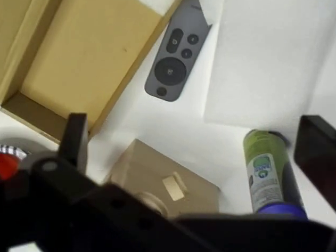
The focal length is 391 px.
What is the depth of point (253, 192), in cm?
41.9
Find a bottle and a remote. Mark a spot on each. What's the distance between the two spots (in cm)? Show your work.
Bottle: pixel (268, 178), depth ≈ 41.6 cm
Remote: pixel (175, 54), depth ≈ 46.5 cm
Offset in the image plane ≈ 16.3 cm
Depth offset = 46.5 - 41.6 = 4.9 cm
Distance = √(offset in the image plane² + depth offset²) = √(16.3² + 4.9²) = 17.0 cm
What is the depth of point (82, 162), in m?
0.140
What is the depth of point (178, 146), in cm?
53.5
